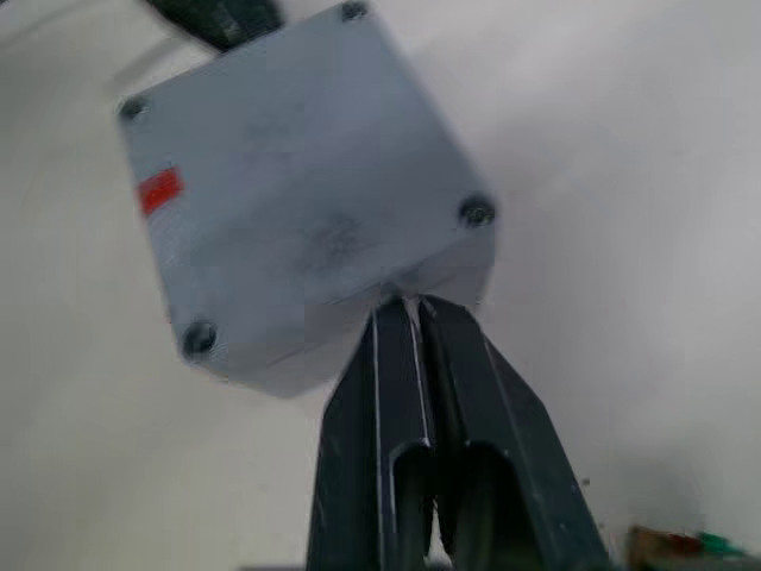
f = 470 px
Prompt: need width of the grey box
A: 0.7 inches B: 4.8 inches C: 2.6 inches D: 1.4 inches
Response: C

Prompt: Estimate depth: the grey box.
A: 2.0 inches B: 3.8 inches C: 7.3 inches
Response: B

